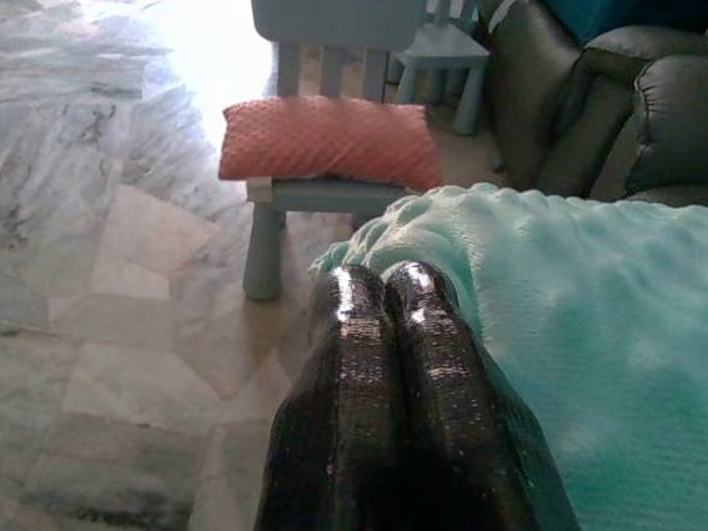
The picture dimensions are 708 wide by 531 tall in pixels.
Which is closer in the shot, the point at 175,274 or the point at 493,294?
the point at 493,294

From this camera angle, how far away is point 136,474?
0.887m

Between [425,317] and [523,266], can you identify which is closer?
[425,317]

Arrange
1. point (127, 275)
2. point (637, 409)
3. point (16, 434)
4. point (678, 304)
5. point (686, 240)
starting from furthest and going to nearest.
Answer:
1. point (127, 275)
2. point (16, 434)
3. point (686, 240)
4. point (678, 304)
5. point (637, 409)

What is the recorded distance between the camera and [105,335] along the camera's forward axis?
42.38 inches

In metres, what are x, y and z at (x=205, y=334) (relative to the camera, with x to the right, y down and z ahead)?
(-0.323, 0.148, 1.105)

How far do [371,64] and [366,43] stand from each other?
0.048 metres

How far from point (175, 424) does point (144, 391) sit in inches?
3.92

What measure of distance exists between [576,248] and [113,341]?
1108mm

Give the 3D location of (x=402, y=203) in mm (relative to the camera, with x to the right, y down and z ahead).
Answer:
(16, -20, 163)

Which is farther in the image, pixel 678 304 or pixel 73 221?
pixel 73 221

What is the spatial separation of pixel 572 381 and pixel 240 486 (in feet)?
2.962

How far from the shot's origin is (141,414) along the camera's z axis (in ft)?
3.151

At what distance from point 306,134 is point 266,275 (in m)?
0.331

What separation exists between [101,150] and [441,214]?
1.670 meters

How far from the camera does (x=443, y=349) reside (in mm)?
68

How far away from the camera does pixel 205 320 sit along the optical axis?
3.718 feet

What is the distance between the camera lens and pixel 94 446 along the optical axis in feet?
2.989

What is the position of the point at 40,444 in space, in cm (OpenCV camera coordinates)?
(-56.1, 31.9, 90.7)

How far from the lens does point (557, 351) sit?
0.102 metres

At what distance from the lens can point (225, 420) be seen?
0.969 meters

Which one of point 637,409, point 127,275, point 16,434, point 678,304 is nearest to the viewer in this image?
point 637,409

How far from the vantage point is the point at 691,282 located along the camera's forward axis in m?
0.124
